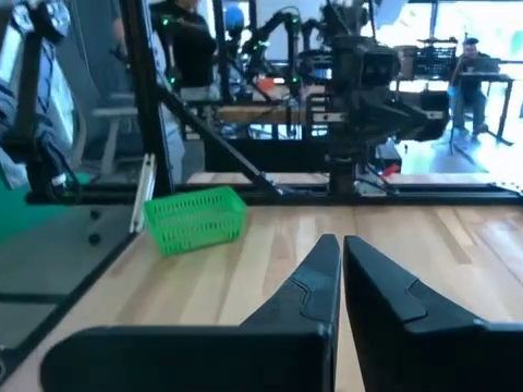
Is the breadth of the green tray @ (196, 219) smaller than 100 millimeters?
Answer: No.
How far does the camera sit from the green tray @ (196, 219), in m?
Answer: It's 0.553 meters away.
